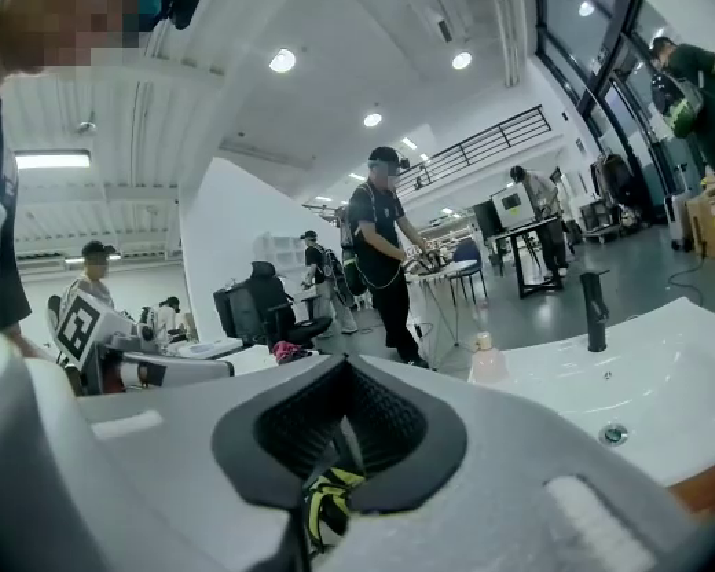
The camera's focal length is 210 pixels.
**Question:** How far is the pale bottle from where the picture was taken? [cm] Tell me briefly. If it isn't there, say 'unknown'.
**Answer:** 42 centimeters, roughly.

